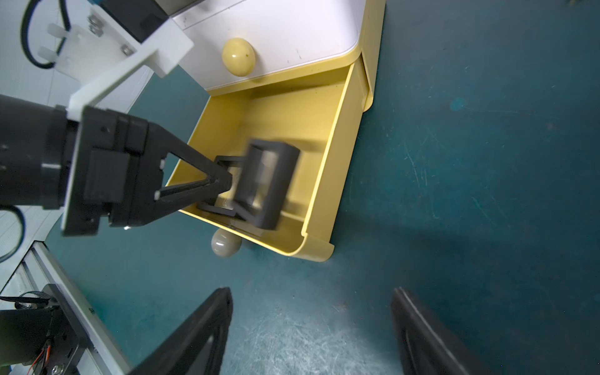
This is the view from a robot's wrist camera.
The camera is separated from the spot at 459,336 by 14.2 cm.
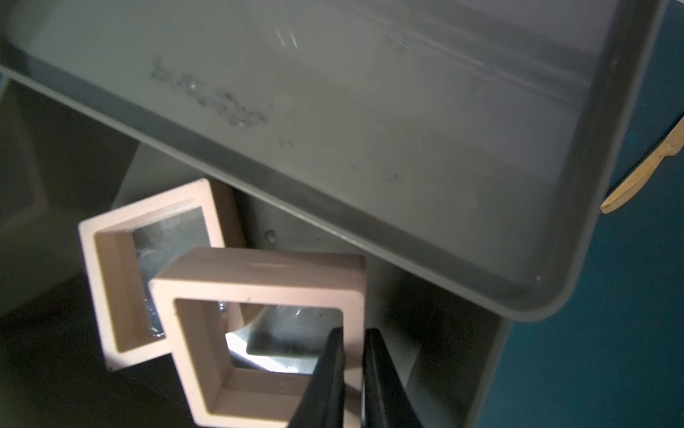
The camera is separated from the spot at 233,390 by 10.5 cm.
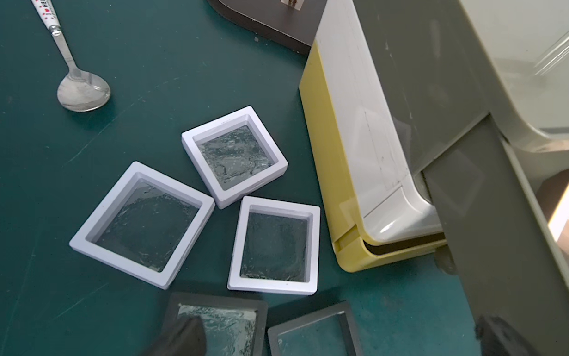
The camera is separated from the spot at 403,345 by 26.4 cm.
